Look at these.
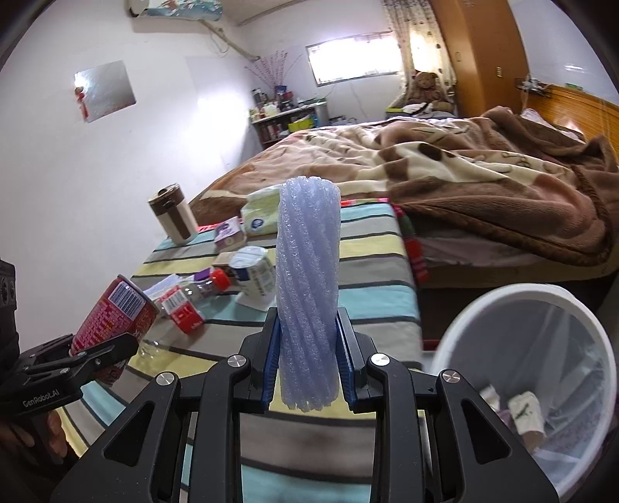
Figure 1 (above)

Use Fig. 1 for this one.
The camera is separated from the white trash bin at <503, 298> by 17.8 cm.
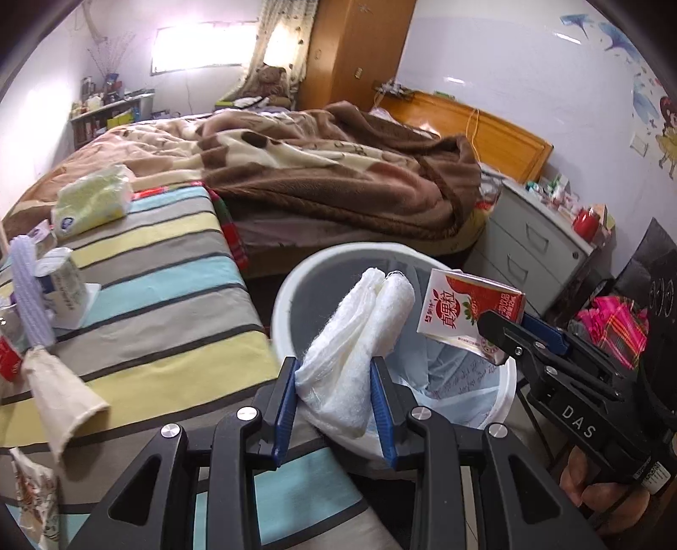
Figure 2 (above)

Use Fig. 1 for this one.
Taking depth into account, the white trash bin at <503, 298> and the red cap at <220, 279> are 33.5 cm apart.
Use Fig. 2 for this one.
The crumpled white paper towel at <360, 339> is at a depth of 12.5 cm.
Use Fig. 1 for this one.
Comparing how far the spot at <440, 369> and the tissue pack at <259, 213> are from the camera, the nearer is the spot at <440, 369>.
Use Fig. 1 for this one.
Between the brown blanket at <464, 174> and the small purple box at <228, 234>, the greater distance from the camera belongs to the brown blanket.
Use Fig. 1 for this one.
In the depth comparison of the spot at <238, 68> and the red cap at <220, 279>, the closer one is the red cap at <220, 279>.
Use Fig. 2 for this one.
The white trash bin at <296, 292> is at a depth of 22.7 cm.
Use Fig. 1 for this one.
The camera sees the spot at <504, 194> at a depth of 40.9 cm.
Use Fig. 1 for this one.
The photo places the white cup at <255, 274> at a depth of 26.3 cm.
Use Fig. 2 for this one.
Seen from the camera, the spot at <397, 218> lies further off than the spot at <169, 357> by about 43.6 cm.
